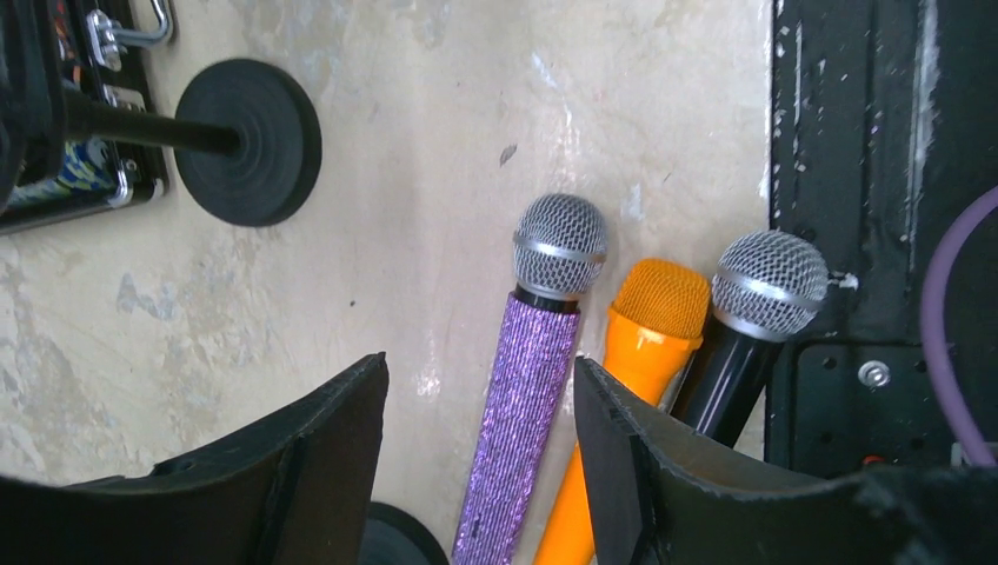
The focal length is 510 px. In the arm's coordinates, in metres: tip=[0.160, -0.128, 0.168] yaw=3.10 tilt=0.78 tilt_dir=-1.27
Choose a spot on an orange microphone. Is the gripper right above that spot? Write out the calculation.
Orange microphone: pixel (656, 312)
Spot straight below the gripper: (561, 308)
Error right in the image ≈ 0.047 m
Error up in the image ≈ 0.002 m
Image right, in the arm's axes = (cos(yaw), sin(yaw)) = (cos(3.10), sin(3.10)) = (-0.999, 0.042)
Image up, in the arm's axes = (-sin(yaw), cos(yaw)) = (-0.042, -0.999)
Move = error right × image right + error up × image up = 0.047 × (-0.999, 0.042) + 0.002 × (-0.042, -0.999) = (-0.047, 0.000) m
New position = tip + move = (0.160, -0.128) + (-0.047, 0.000) = (0.113, -0.128) m
Length of the move = √((-0.047)² + 0.000²) = 0.047 m
Lined up (within 0.02 m)? 0.047 ≥ 0.02, so no
